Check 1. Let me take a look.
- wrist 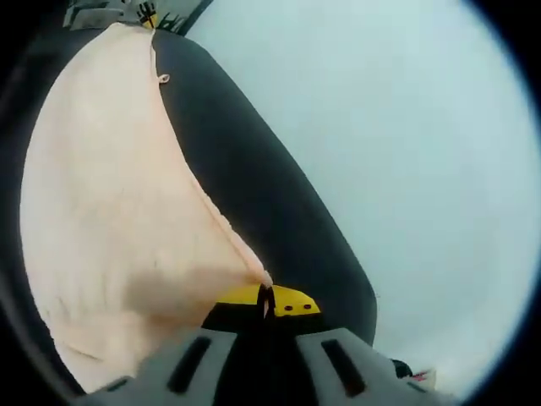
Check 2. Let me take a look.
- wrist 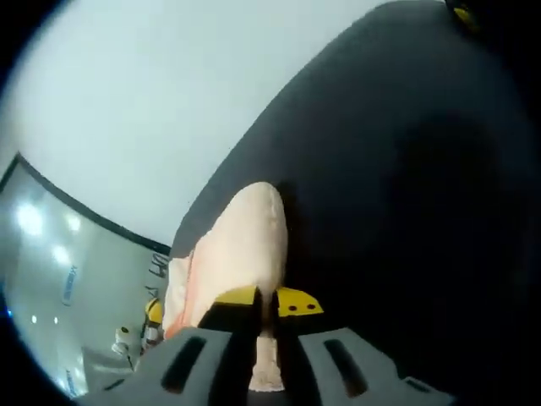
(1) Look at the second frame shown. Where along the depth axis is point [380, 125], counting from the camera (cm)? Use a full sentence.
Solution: From the lens, point [380, 125] is about 9.9 cm away.
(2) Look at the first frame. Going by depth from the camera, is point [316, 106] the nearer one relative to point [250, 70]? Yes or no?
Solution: yes
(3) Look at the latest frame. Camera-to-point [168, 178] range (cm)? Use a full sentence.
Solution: The z-distance from the camera to point [168, 178] is 53.0 cm.
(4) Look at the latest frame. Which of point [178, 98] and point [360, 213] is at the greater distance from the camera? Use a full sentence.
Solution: Of point [178, 98] and point [360, 213], the camera is farther from point [178, 98].
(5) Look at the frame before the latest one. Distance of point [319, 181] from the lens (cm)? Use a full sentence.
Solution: Seen from the camera, point [319, 181] lies at a depth of 39.0 cm.
